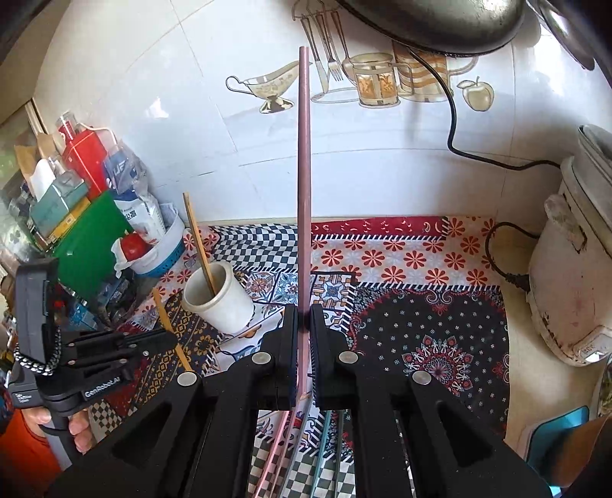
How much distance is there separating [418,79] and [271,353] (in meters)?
0.320

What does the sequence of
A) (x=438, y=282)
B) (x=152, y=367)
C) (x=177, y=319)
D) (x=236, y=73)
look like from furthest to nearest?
1. (x=177, y=319)
2. (x=152, y=367)
3. (x=438, y=282)
4. (x=236, y=73)

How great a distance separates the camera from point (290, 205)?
44.0 cm

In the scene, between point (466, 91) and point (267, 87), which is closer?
point (466, 91)

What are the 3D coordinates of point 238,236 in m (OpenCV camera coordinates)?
(-0.141, -0.038, 0.539)

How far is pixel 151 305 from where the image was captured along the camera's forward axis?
0.444m

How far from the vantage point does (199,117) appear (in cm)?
33.5

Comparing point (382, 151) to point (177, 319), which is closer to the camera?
point (382, 151)

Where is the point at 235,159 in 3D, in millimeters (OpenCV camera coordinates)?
(-114, -169, 392)

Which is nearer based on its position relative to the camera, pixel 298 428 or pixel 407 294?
pixel 298 428

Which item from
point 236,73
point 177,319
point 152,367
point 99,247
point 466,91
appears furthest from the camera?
point 99,247

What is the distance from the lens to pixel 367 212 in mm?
395

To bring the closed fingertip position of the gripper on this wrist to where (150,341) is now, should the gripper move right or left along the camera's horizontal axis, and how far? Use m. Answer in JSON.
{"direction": "left", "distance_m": 0.138}

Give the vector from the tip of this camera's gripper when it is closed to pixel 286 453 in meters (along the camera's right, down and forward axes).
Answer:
(-0.017, 0.220, 0.093)

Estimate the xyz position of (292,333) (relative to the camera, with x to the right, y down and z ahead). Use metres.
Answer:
(-0.003, 0.033, 0.095)

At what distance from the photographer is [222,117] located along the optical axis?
1.077 feet

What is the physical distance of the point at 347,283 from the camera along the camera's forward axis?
0.377 meters

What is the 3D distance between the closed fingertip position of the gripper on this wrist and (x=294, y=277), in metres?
0.286

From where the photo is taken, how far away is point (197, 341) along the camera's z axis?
38.0 centimetres

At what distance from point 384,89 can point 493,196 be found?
0.239 m

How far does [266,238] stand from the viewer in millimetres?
503

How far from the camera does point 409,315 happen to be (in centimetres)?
30.6

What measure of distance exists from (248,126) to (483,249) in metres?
0.456

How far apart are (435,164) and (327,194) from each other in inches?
7.40

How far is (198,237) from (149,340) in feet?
0.681

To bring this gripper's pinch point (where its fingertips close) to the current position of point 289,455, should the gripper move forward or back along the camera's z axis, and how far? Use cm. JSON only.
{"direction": "forward", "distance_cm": 9.0}

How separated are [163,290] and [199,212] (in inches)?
8.15
